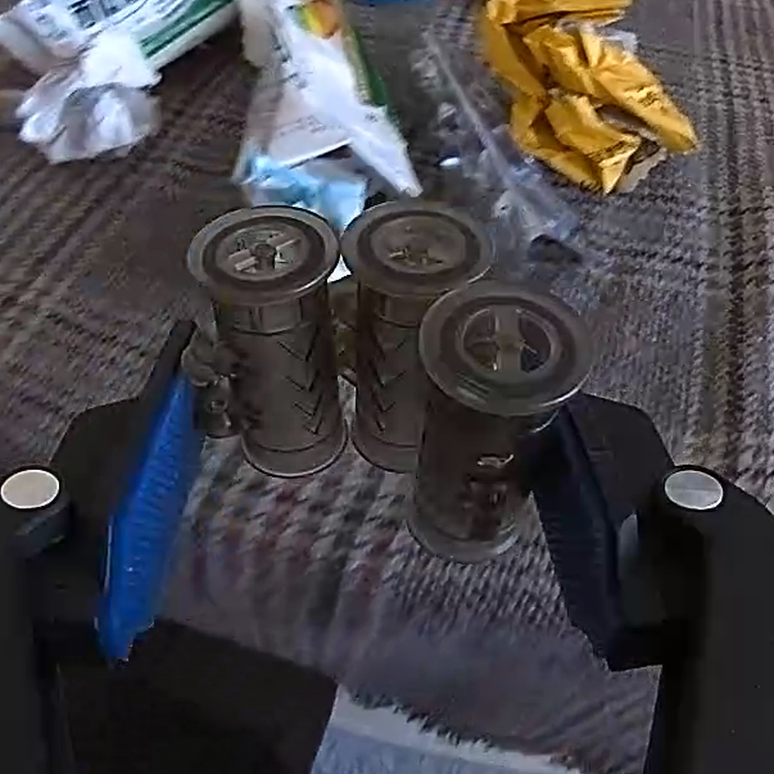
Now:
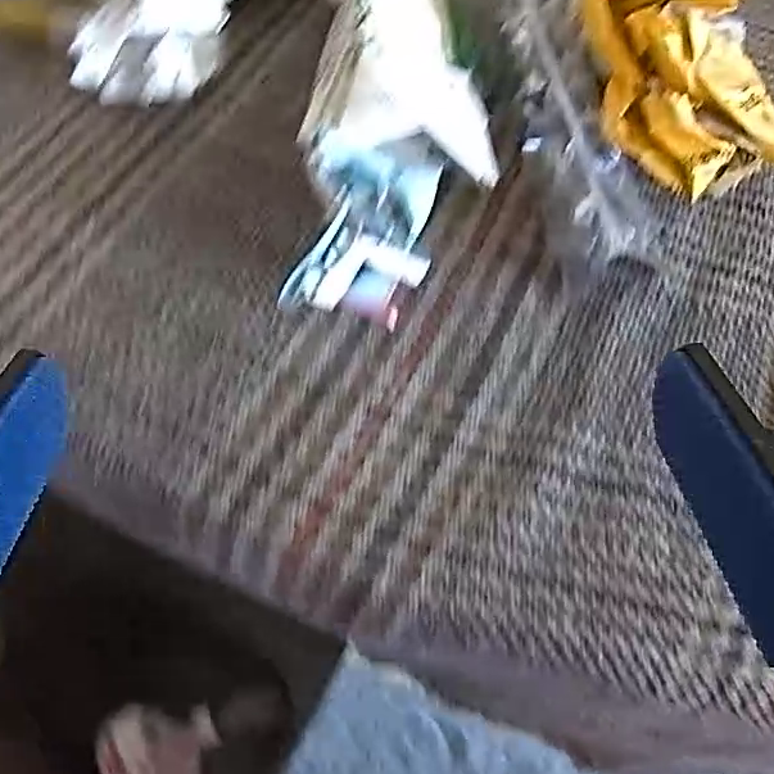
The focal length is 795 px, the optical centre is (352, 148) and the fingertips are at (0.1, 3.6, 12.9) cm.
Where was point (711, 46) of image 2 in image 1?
[605, 55]
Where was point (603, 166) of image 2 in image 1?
[518, 171]
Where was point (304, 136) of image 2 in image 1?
[238, 174]
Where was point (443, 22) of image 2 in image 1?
[357, 68]
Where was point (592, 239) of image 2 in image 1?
[514, 231]
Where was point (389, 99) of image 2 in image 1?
[312, 122]
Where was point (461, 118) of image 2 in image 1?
[381, 140]
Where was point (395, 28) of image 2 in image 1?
[314, 70]
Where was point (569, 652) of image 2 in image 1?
[547, 606]
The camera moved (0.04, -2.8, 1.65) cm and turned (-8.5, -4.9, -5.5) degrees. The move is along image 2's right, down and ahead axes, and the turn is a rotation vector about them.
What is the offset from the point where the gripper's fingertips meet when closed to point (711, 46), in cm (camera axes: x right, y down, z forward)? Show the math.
Same point in image 1: (605, 55)
Lens distortion: large, but it has little effect on this depth
With the camera's turn undone = (605, 55) rotated by (8.5, 4.9, 5.5) degrees = (705, -43)
Shift in y = -43 - 46 = -89 px
Pixels from centre = -43 - 148 = -191 px
Depth = (focal length * move down - pixels from centre * move ahead) / shift = (795 * (-2.8) - (-191) * 1.65) / (-89) = (-2226 - (-315.15)) / (-89) = -1910.85 / (-89) = 21.5 cm
Right of the camera ~ 10.6 cm
Down from the camera ~ -3.0 cm
Offset = (right, down, depth) - fingertips = (10.6, -3.0, 21.5) - (0.1, 3.6, 12.9) = (10.5, -6.6, 8.6) cm
Between the fingers? no
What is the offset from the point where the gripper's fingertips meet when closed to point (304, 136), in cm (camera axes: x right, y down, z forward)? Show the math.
Same point in image 1: (238, 174)
Lens distortion: small
With the camera's turn undone = (238, 174) rotated by (8.5, 4.9, 5.5) degrees = (310, 48)
Shift in y = 48 - 136 = -88 px
Pixels from centre = 48 - 148 = -100 px
Depth = (focal length * move down - pixels from centre * move ahead) / shift = (795 * (-2.8) - (-100) * 1.65) / (-88) = (-2226 - (-165)) / (-88) = -2061 / (-88) = 23.4 cm
Right of the camera = (x - centre x) * depth / focal length = (304 - 352) * 23.4 / 795 = -1.4 cm
Down from the camera = (y - centre y) * depth / focal length = (136 - 148) * 23.4 / 795 = -0.4 cm
Offset = (right, down, depth) - fingertips = (-1.4, -0.4, 23.4) - (0.1, 3.6, 12.9) = (-1.5, -4.0, 10.5) cm
Between the fingers? no
